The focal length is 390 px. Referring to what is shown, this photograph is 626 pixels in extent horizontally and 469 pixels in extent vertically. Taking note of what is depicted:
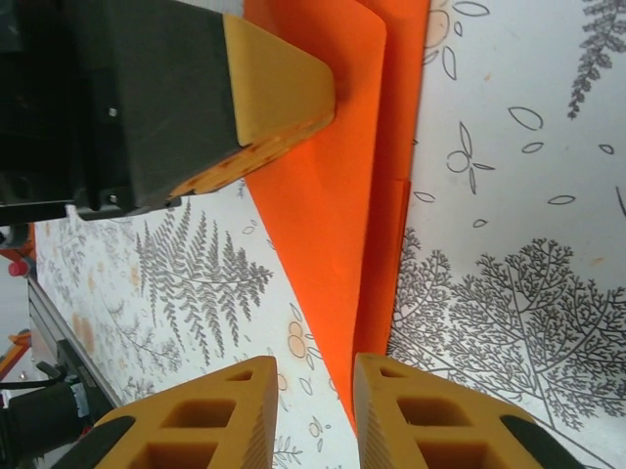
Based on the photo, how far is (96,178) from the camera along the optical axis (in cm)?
11.5

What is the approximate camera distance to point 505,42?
0.338 ft

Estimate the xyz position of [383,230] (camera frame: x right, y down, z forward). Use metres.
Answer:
(0.024, -0.001, 0.133)

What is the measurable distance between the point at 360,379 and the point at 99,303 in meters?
0.362

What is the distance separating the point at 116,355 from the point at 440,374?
31.8 cm

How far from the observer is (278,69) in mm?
113

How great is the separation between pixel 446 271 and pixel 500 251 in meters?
0.018

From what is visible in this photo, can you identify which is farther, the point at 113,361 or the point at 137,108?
the point at 113,361

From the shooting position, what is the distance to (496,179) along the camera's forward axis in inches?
4.25

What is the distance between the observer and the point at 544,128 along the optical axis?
99mm

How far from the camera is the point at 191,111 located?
0.348 feet

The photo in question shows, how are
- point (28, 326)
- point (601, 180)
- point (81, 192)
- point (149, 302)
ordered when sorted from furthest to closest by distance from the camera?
point (28, 326), point (149, 302), point (81, 192), point (601, 180)

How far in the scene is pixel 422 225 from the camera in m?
0.125

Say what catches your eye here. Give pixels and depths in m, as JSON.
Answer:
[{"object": "paper", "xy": [332, 195], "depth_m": 0.147}]

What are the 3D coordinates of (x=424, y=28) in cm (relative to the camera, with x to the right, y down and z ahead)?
(3.4, -6.3, 11.7)

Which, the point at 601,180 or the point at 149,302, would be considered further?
the point at 149,302

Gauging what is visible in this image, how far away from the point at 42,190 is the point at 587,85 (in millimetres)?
145

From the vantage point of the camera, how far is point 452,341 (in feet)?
0.399
